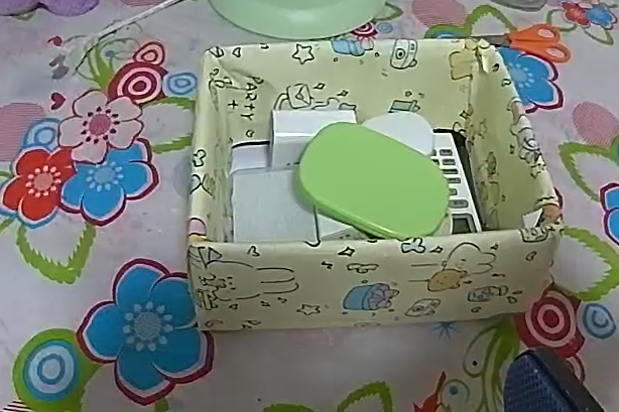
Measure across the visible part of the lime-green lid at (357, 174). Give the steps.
Real span ≈ 9.2 cm
Opposite edges: (304, 148), (443, 217)
Span in the image = √((443 − 304)² + (217 − 148)²) = 155 px
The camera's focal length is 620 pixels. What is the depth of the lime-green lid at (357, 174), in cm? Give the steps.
Depth = focal length × real span / span in the image = 620 × 9.2 / 155 = 36.8 cm
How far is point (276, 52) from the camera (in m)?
0.388
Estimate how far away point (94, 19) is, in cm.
57.1
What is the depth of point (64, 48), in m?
0.543
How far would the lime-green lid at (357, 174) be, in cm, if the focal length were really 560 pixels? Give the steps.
Depth = focal length × real span / span in the image = 560 × 9.2 / 155 = 33.2 cm
